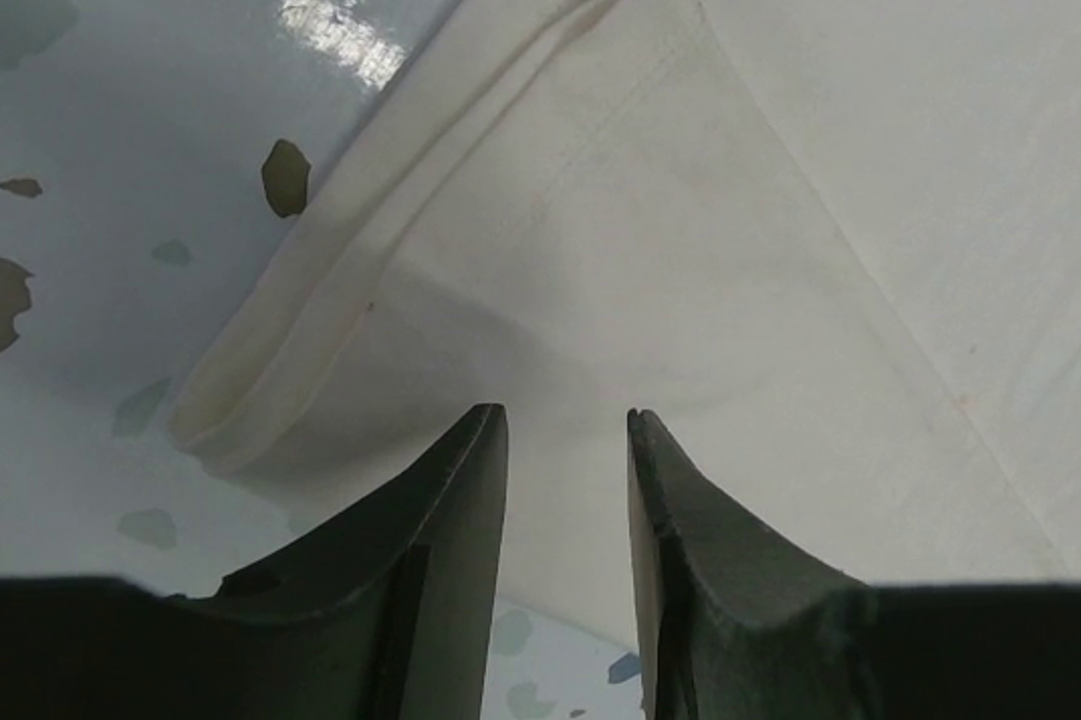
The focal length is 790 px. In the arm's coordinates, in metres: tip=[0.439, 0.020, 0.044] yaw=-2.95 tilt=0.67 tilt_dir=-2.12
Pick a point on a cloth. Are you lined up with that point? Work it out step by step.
Cloth: at (973, 19)
Going straight down, the gripper lands at: (502, 358)
Offset right in the image ≈ 0.138 m
Offset up in the image ≈ 0.070 m
Image right, in the arm's axes = (cos(yaw), sin(yaw)) = (cos(-2.95), sin(-2.95)) = (-0.982, -0.190)
Image up, in the arm's axes = (-sin(yaw), cos(yaw)) = (0.190, -0.982)
Move = offset right × image right + offset up × image up = 0.138 × (-0.982, -0.190) + 0.070 × (0.190, -0.982) = (-0.122, -0.095) m
New position = tip + move = (0.439, 0.020) + (-0.122, -0.095) = (0.317, -0.075) m
Distance to move = √((-0.122)² + (-0.095)²) = 0.155 m
Lined up (within 0.02 m)? 0.155 ≥ 0.02, so no
